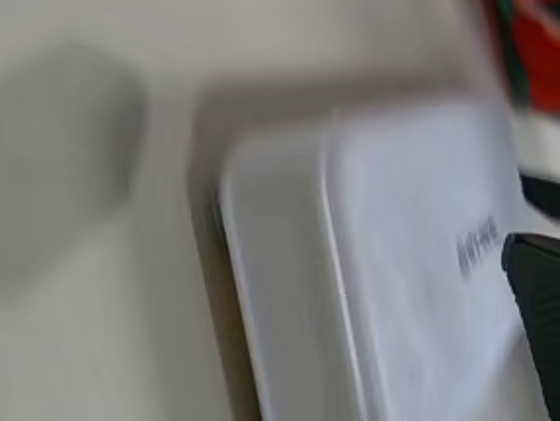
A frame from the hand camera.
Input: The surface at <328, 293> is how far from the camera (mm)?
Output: Roughly 148 millimetres
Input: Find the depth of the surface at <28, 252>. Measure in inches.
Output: Roughly 4.6 inches
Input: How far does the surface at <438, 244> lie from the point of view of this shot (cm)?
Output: Roughly 19.1 centimetres
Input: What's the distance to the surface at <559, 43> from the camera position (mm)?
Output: Roughly 376 millimetres
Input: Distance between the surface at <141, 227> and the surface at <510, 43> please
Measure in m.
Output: Roughly 0.287 metres
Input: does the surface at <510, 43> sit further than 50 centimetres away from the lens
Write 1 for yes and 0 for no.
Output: 0
